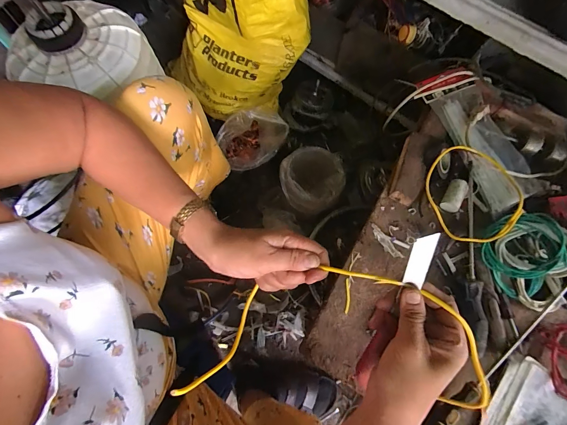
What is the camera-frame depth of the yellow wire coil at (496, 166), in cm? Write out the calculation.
Edges: (425, 194), (523, 194)
Actual size parallel to the image plane ≈ 15.9 cm
Size in pixels = 523 - 425 = 98 px
Focal length ≈ 300 px
Distance from the camera = focal length * actual size / size in pixels = 300 * 15.9 / 98 = 48.7 cm
